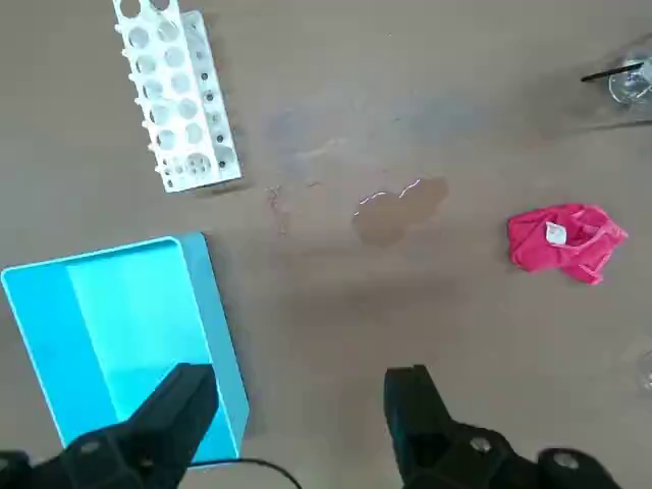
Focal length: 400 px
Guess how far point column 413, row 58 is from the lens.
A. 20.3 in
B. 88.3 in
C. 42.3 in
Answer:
A
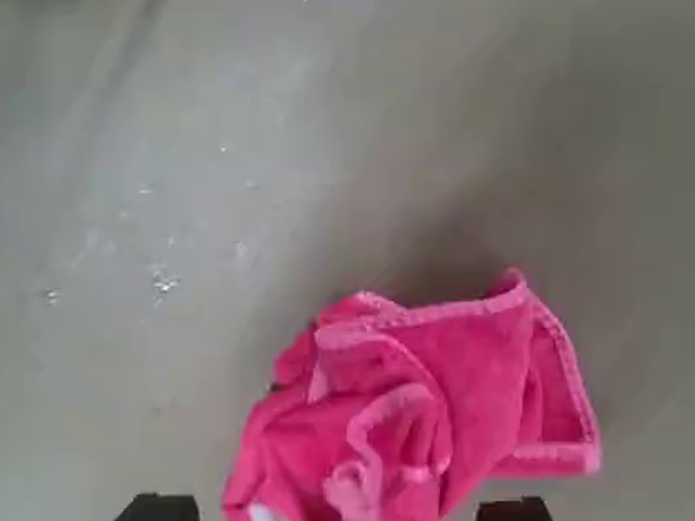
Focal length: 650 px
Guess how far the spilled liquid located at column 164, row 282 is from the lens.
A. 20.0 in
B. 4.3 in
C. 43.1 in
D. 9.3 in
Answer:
D
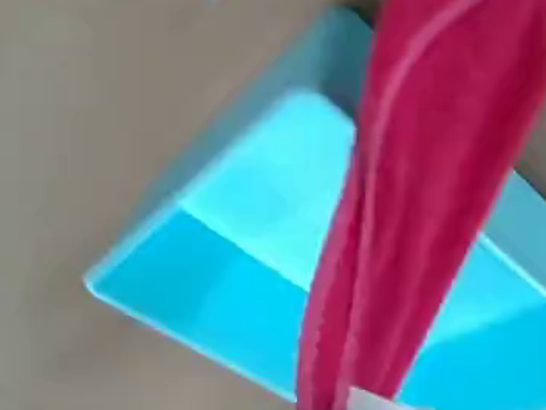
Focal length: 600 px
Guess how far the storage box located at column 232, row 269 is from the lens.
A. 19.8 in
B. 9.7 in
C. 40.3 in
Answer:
A
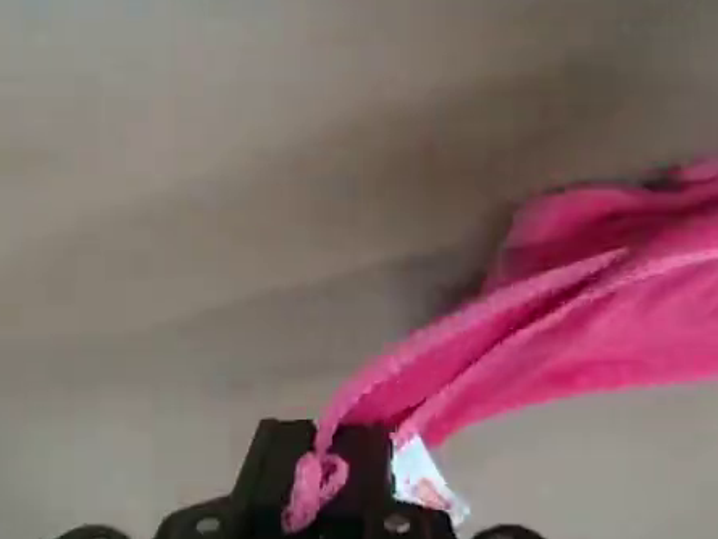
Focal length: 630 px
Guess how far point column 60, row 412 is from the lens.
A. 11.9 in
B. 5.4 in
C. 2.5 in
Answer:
A
